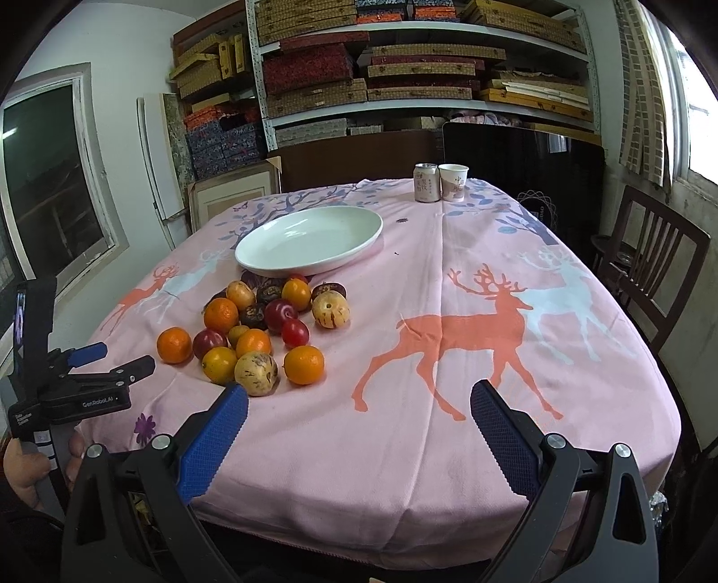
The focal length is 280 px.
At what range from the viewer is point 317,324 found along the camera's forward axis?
1.010 ft

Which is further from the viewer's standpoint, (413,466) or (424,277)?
(424,277)

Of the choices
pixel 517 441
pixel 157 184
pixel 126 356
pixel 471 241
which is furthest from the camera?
pixel 157 184

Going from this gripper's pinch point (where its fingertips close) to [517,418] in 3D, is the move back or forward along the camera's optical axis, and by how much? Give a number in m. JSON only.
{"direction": "back", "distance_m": 0.054}

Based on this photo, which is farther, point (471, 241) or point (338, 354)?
point (471, 241)

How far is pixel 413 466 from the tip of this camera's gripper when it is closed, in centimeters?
8.4

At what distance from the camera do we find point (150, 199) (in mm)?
1152

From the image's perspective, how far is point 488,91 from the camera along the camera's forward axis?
0.941 meters

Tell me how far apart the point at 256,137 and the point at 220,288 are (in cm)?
137.0

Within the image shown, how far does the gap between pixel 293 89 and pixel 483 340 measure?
1.459 metres

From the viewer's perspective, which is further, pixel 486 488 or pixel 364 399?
pixel 364 399

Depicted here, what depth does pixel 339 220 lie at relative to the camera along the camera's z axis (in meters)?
0.529

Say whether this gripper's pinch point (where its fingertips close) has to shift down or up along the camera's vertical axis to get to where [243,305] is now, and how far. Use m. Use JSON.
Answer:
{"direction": "up", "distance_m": 0.037}

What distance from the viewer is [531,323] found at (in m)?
0.259

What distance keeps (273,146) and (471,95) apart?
109.0 cm

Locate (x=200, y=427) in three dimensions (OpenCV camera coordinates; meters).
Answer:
(-0.051, 0.039, 0.071)

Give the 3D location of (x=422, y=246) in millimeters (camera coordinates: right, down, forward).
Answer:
(99, -96, 431)

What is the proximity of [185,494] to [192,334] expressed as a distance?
322 millimetres

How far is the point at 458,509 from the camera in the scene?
128 mm

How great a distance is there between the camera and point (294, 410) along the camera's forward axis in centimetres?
21.0

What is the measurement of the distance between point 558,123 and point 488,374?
1.652m

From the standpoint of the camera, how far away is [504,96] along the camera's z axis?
92.4cm

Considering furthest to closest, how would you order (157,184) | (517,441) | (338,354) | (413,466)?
1. (157,184)
2. (338,354)
3. (413,466)
4. (517,441)

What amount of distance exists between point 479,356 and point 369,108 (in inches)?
54.02

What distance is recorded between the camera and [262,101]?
1.119 meters

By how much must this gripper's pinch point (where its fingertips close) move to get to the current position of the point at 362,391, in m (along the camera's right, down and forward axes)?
(0.000, 0.034, 0.093)

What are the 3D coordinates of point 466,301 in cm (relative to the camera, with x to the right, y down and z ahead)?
(12.2, -0.5, 30.6)
